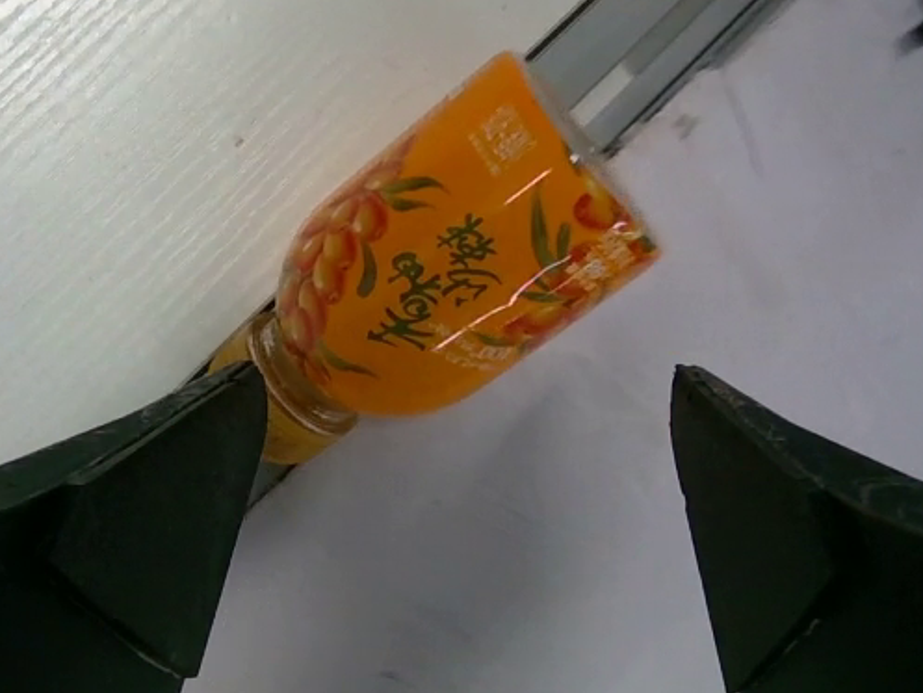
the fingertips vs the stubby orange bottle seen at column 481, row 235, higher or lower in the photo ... lower
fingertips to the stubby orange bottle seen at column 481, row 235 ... 0.030 meters
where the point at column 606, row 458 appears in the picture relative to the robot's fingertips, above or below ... below
